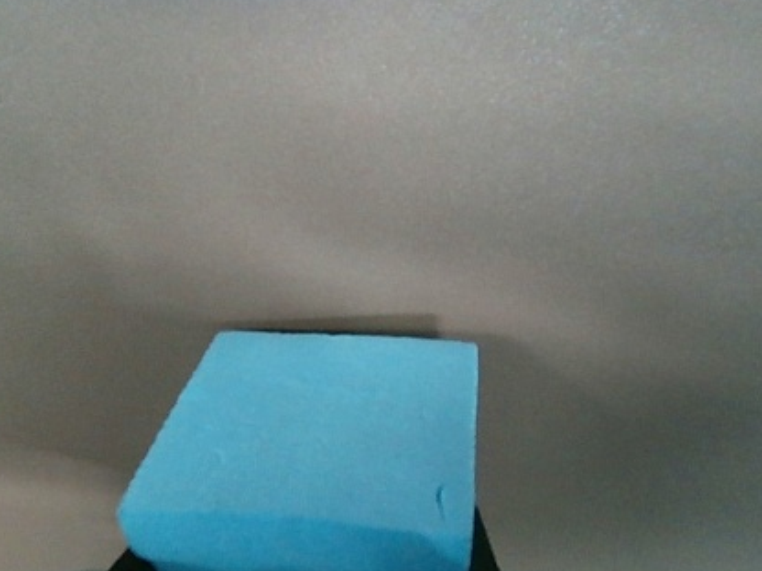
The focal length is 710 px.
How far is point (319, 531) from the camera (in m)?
0.119
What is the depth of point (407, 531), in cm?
11.6
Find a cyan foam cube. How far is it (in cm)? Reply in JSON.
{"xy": [297, 504], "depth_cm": 12.1}
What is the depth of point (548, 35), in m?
0.148
